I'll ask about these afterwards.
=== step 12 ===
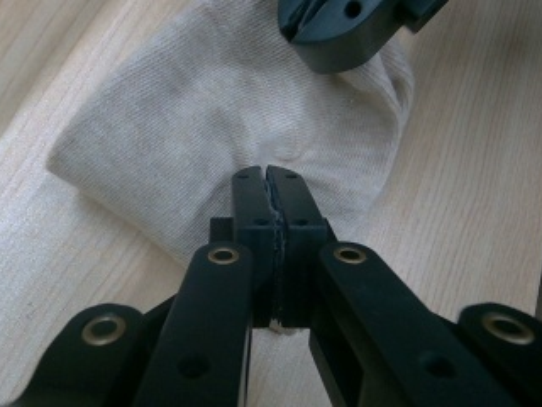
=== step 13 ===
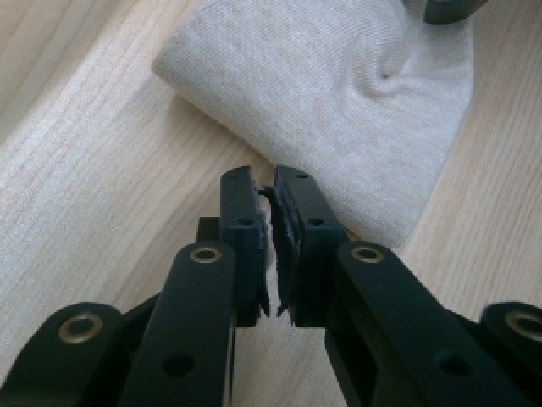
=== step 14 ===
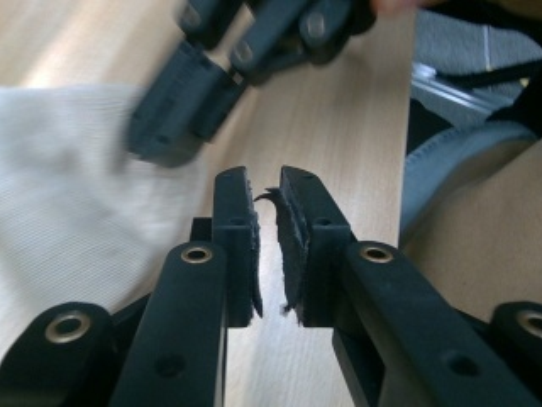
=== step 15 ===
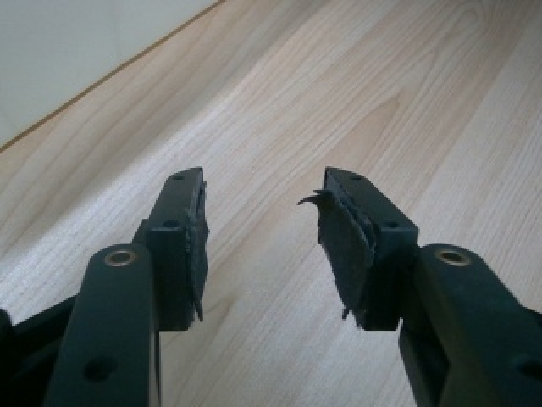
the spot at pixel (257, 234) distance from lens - 160 millimeters
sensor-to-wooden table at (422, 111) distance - 209 millimeters
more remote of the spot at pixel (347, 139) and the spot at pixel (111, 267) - the spot at pixel (347, 139)
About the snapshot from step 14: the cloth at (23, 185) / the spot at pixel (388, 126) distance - 179 millimeters
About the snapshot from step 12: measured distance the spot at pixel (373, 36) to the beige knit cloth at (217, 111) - 52 millimeters
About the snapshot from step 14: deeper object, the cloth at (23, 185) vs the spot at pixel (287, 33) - the cloth at (23, 185)
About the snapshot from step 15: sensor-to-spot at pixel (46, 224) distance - 141 millimeters
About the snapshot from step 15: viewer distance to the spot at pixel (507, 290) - 68 millimeters
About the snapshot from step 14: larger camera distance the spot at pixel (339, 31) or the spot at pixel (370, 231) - the spot at pixel (370, 231)
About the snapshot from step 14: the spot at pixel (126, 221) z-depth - 146 millimeters
